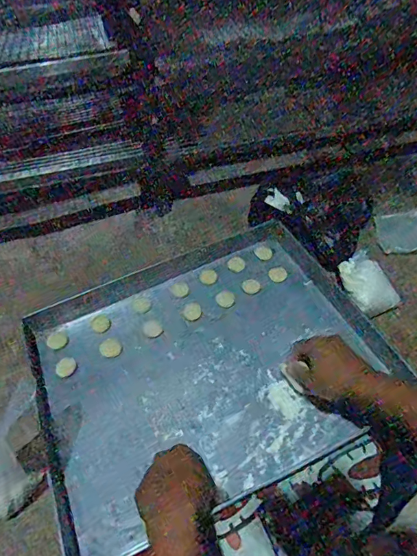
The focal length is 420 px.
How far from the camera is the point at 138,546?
0.507 metres

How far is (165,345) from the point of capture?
0.715 meters

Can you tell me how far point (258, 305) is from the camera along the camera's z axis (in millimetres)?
754

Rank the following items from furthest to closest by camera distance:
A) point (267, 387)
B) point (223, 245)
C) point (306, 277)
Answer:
point (223, 245), point (306, 277), point (267, 387)

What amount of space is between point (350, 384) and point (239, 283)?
0.271 metres

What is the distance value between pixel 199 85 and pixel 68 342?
541 millimetres

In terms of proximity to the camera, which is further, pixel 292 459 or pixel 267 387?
pixel 267 387

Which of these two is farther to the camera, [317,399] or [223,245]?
[223,245]

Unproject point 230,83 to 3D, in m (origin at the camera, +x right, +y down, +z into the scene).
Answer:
(0.041, -0.373, 0.805)

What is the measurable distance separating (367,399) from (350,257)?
26.7 centimetres

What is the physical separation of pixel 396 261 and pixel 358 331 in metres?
0.213

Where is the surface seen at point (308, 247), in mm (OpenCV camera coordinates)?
(187, -57, 785)

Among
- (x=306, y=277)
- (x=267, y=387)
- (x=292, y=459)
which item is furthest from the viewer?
(x=306, y=277)

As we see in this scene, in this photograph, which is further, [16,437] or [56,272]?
[56,272]

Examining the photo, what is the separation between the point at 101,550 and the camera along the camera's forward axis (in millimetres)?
514

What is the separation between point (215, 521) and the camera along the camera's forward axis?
0.523 meters

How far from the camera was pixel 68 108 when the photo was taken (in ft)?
2.712

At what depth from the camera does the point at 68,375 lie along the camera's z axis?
2.263 ft

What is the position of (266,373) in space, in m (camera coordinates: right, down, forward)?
(0.092, 0.152, 0.665)

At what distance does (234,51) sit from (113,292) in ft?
1.672

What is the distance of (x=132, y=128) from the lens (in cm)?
85.5

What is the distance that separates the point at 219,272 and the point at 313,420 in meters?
0.322

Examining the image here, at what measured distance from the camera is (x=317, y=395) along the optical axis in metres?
0.628
